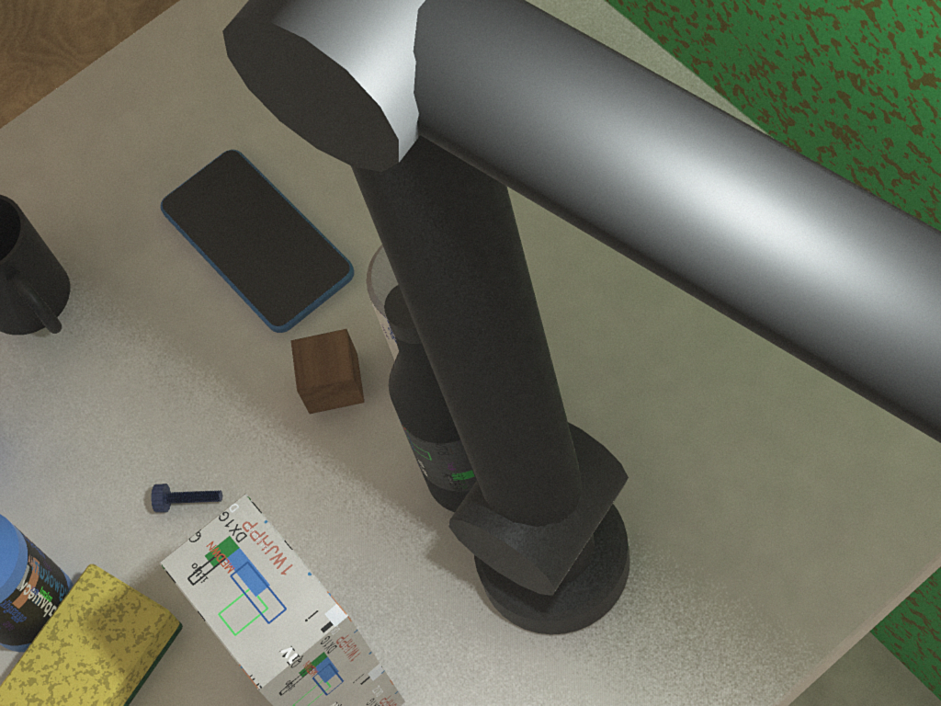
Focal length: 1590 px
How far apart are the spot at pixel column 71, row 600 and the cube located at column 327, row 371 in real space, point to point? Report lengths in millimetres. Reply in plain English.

roughly 221 millimeters

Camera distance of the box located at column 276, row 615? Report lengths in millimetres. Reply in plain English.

It's roughly 842 millimeters from the lens.

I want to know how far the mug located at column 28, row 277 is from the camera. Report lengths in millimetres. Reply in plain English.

1106 millimeters.

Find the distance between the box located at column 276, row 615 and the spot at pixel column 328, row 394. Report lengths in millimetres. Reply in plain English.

That's roughly 254 millimeters.

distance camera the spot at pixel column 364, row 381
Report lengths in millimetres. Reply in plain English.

1097 millimeters or so.

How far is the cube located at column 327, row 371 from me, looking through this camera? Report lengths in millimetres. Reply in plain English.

I'd say 1060 millimeters.

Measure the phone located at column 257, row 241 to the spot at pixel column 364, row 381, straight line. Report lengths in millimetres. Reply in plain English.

About 140 millimeters apart.

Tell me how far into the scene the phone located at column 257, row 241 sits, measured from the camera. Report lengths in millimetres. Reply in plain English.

1153 millimeters or so.

